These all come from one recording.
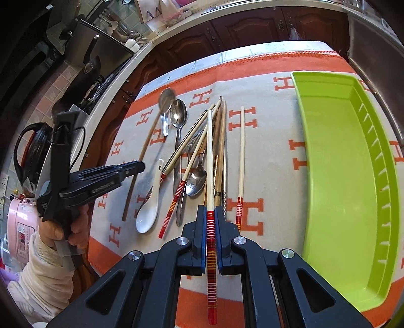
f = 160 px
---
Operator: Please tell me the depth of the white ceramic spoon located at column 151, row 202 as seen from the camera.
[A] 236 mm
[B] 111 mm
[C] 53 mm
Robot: [A]
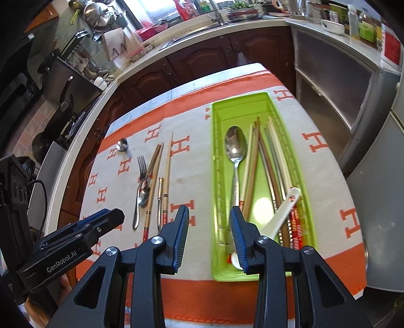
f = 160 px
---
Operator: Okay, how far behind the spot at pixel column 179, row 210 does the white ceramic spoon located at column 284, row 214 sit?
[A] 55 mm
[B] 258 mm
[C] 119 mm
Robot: [A]
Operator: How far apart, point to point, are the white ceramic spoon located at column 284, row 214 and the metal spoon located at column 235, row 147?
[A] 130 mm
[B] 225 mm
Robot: [A]
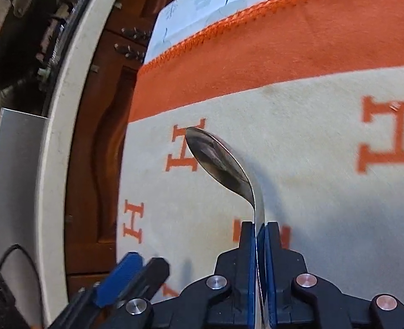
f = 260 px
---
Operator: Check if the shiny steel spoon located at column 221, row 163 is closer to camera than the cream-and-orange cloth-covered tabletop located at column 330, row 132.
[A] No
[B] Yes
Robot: [A]
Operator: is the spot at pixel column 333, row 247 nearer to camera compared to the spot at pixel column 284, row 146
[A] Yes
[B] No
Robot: [A]
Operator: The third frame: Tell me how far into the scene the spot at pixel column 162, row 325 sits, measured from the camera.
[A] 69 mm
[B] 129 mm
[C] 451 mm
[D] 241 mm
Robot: [A]
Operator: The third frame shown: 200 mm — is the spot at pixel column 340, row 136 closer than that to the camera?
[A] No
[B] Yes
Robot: [B]
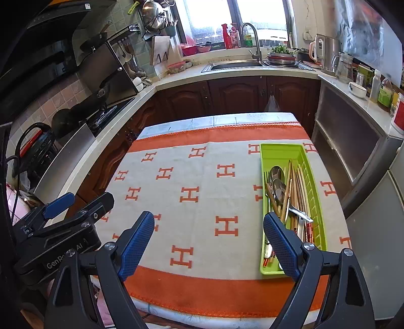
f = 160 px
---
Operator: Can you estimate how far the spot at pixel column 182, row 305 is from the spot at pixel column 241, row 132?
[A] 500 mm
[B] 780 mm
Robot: [A]
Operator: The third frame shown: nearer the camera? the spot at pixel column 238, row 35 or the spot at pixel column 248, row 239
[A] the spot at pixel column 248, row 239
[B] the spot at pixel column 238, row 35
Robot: [A]
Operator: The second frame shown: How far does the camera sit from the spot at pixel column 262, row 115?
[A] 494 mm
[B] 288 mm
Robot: [B]
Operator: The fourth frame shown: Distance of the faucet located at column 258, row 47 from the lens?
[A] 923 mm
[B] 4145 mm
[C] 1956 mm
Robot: [A]
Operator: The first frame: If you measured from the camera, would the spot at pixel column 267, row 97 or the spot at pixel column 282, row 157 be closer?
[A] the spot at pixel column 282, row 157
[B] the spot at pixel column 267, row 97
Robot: [A]
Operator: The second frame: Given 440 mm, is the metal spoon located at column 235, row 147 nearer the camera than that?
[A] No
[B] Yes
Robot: [B]
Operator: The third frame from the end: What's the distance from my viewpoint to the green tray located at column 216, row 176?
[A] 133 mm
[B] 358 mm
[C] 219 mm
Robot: [C]
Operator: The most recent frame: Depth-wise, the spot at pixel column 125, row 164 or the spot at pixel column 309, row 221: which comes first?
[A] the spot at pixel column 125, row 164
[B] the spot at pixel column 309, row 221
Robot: [B]
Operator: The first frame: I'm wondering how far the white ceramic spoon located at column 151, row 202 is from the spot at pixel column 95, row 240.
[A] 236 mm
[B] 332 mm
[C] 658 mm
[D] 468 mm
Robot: [A]
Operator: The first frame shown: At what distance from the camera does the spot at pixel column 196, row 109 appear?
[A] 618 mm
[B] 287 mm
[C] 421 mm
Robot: [B]
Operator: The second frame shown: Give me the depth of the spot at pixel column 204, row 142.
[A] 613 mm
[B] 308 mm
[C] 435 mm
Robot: [B]
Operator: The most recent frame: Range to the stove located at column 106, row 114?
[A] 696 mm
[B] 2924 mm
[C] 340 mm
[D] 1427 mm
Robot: [A]
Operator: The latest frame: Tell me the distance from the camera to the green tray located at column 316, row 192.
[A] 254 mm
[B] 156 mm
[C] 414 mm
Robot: [A]
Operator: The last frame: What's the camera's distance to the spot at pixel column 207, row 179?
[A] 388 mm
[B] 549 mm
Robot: [A]
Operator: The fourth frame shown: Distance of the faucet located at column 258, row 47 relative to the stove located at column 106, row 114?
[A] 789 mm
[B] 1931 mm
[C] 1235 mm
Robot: [C]
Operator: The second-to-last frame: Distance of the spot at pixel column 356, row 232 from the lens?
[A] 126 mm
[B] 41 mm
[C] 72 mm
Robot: [A]
